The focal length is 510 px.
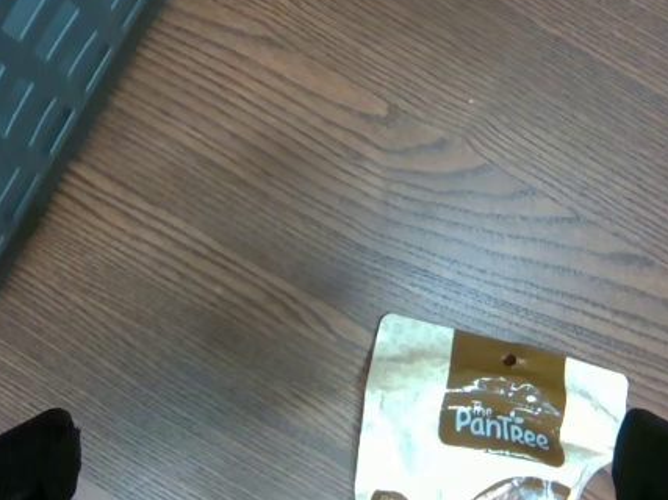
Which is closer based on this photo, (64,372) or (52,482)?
(52,482)

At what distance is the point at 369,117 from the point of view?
0.31 meters

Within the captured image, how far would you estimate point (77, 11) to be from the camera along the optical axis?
0.21 metres

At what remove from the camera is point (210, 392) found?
300 millimetres

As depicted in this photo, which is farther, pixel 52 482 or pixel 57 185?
pixel 57 185

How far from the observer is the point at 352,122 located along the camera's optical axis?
30.6 cm

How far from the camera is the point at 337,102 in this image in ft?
1.00

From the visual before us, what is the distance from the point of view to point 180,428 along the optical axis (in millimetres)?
299

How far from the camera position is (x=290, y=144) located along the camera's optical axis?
1.000ft

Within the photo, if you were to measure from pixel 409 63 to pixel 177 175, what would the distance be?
154mm

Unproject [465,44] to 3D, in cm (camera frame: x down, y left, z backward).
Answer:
(-12.5, -8.0, -30.9)

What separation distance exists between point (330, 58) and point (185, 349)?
19.4 cm

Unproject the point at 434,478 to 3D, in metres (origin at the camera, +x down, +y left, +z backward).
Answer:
(0.128, -0.056, -0.280)

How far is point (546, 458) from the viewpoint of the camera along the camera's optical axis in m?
0.27

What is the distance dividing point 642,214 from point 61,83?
1.066 ft

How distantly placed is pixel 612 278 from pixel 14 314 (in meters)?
0.36

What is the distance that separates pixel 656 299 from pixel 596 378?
62mm

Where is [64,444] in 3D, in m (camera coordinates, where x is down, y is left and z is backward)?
(0.035, 0.049, -0.091)

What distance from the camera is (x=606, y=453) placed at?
0.284ft

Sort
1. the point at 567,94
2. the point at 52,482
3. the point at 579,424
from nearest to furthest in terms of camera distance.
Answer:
1. the point at 52,482
2. the point at 579,424
3. the point at 567,94

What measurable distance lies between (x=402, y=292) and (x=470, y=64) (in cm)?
14.4

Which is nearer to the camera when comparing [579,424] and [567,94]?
[579,424]

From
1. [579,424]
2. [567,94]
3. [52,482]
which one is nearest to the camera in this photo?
[52,482]
